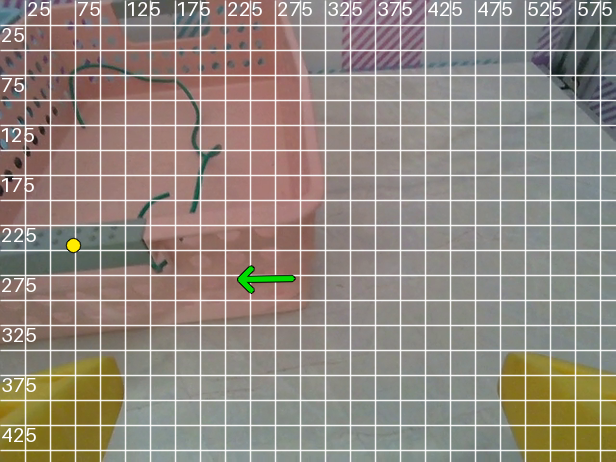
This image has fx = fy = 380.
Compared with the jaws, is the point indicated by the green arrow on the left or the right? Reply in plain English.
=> That's left.
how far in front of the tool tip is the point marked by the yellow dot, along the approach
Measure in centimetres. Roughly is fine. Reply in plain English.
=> About 4cm, forward only.
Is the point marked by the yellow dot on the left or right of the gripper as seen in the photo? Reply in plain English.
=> I'd say left.
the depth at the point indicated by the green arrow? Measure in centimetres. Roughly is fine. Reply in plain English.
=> Approximately 16cm.
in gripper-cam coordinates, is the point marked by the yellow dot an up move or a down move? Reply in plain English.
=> Up, toward the point marked by the yellow dot.
